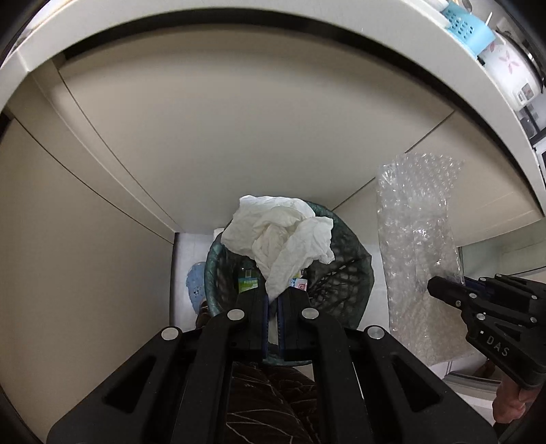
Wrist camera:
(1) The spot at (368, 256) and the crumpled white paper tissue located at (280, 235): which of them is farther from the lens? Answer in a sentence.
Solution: The spot at (368, 256) is further.
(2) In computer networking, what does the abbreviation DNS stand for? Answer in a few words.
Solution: Domain Name System
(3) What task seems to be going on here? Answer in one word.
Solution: cleaning
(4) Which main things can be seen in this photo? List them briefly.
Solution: grippers, crumpled white tissue, clear plastic wrap, dark bin, white tabletop
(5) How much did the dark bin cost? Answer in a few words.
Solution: can't tell from the photo
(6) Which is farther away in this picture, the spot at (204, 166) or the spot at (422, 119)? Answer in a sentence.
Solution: The spot at (204, 166) lies farther out.
